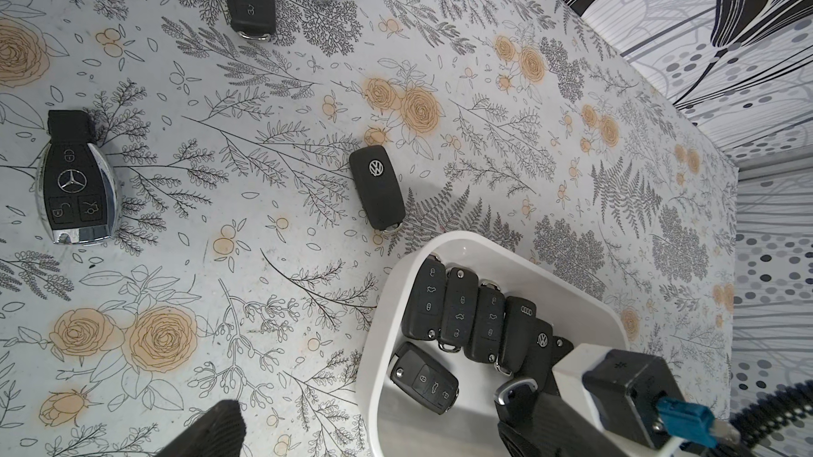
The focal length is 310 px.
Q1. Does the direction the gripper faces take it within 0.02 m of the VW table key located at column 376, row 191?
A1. yes

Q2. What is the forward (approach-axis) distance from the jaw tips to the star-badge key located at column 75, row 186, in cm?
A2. 10.7 cm

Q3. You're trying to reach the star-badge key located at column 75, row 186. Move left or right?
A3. left

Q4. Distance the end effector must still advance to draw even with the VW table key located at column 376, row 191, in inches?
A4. 7.0 in

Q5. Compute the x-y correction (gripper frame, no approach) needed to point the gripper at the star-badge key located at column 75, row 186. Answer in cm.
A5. left 17.7 cm / up 3.4 cm

